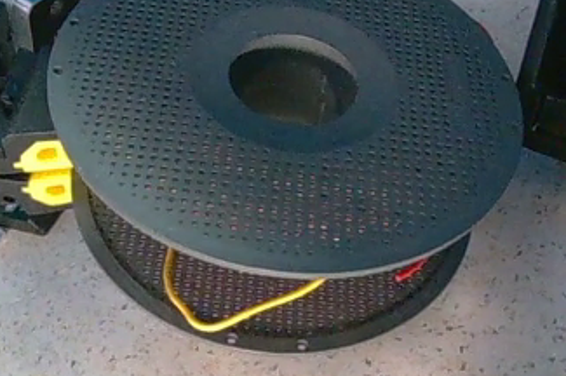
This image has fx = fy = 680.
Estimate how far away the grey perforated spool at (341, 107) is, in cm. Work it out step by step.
Real size ≈ 17.7 cm
Edges: (51, 107), (518, 107)
Apparent size = 518 - 51 = 467 px
Distance from the camera = focal length · real size / apparent size = 680 · 17.7 / 467 = 25.8 cm
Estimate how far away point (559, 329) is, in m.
0.294
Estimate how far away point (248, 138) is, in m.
0.241
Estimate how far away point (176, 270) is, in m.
0.313
